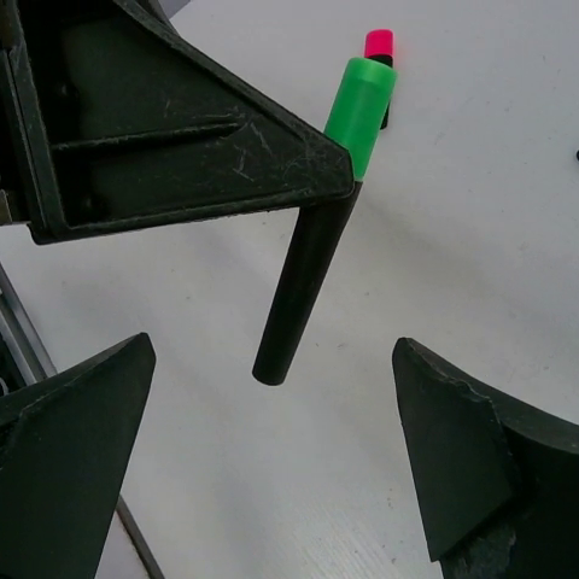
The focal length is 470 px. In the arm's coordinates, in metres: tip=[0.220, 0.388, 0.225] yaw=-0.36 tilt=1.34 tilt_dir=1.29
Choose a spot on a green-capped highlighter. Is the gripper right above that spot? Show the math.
Green-capped highlighter: pixel (366, 91)
Spot straight below the gripper: (277, 353)
Error right in the picture ≈ 0.039 m
Error up in the picture ≈ 0.058 m
Picture right, in the arm's axes = (cos(yaw), sin(yaw)) = (cos(-0.36), sin(-0.36)) = (0.936, -0.352)
Picture up, in the arm's axes = (-sin(yaw), cos(yaw)) = (0.352, 0.936)
Move = error right × picture right + error up × picture up = 0.039 × (0.936, -0.352) + 0.058 × (0.352, 0.936) = (0.057, 0.041) m
Target = tip + move = (0.220, 0.388) + (0.057, 0.041) = (0.277, 0.429) m
Length of the move = √(0.057² + 0.041²) = 0.070 m
Lined up (within 0.02 m)? 0.070 ≥ 0.02, so no
